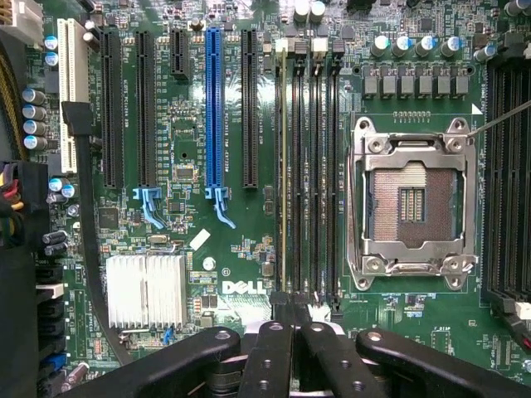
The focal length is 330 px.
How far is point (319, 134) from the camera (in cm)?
19.2
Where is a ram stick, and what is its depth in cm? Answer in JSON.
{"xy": [283, 166], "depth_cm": 17.5}
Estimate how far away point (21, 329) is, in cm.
16.7
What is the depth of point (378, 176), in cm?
19.1
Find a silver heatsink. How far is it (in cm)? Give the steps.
Location: (146, 290)
Edges: (107, 292), (185, 290)
Size in the image = sqrt((185 - 107)^2 + (292 - 290)^2) = 78 px
Actual size ≈ 4.5 cm
Depth = focal length * actual size / size in the image = 330 * 4.5 / 78 = 19.0 cm
